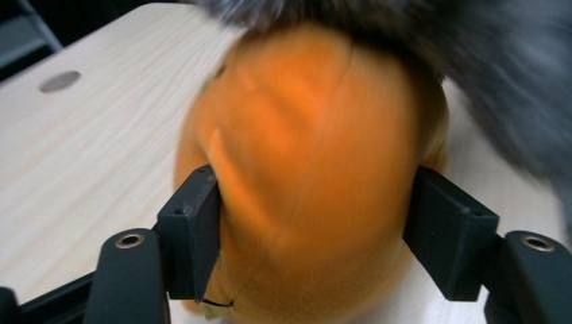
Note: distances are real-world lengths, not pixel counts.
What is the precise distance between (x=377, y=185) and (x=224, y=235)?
1.81 inches

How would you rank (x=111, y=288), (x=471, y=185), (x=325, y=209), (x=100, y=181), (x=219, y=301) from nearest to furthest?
1. (x=111, y=288)
2. (x=325, y=209)
3. (x=219, y=301)
4. (x=471, y=185)
5. (x=100, y=181)

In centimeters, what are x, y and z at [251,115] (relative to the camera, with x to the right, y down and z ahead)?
(-1.0, -1.3, 8.1)

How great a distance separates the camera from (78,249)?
20.2 cm

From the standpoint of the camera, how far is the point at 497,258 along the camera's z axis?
67 mm

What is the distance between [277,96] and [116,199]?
0.665 ft

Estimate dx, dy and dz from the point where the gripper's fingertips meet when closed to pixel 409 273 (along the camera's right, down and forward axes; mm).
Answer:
(60, 55, 50)

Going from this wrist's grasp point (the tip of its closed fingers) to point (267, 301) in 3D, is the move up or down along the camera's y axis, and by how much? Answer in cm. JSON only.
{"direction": "down", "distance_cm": 3.5}

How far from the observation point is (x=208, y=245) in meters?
0.08

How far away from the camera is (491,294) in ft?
0.22

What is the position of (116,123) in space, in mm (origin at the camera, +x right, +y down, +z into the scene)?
(-172, -39, 296)

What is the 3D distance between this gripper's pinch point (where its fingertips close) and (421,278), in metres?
0.10

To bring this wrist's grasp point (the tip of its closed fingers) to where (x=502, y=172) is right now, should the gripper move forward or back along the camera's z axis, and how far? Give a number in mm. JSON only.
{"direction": "forward", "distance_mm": 88}

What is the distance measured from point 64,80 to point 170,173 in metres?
0.26

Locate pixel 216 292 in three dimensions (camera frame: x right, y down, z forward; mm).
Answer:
(-23, 43, 96)

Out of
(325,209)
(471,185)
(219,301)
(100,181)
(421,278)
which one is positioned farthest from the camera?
(100,181)

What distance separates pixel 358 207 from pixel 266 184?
25 millimetres

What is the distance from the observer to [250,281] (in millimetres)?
87

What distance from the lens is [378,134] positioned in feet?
0.25

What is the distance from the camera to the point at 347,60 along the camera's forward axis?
8.1cm

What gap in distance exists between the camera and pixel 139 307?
0.05 meters

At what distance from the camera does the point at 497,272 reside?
67mm

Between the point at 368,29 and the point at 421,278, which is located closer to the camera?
the point at 368,29

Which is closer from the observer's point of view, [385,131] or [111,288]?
[111,288]

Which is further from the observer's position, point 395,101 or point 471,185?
point 471,185

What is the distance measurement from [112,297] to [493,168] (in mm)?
235
